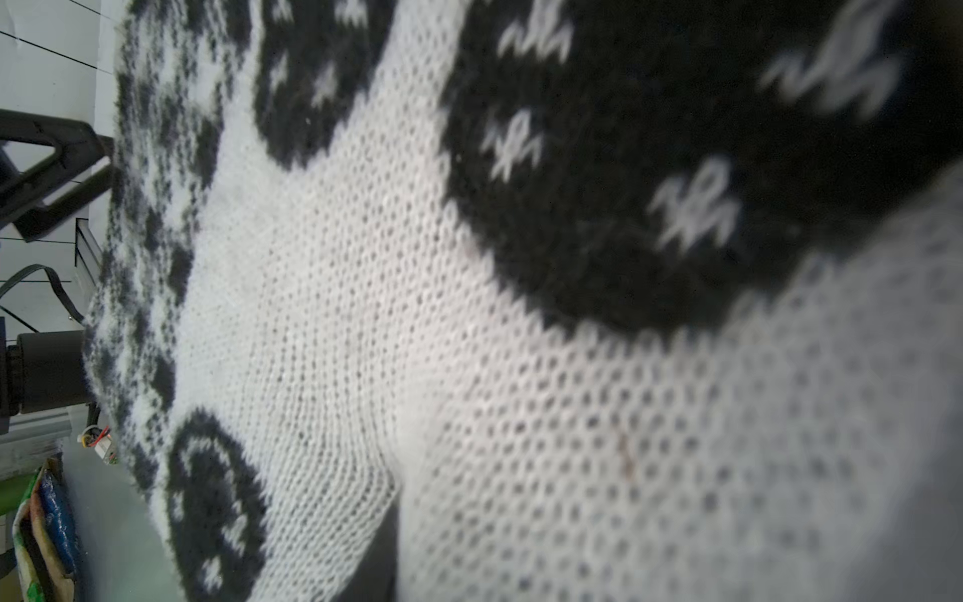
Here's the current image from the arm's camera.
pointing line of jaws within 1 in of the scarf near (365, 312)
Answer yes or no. No.
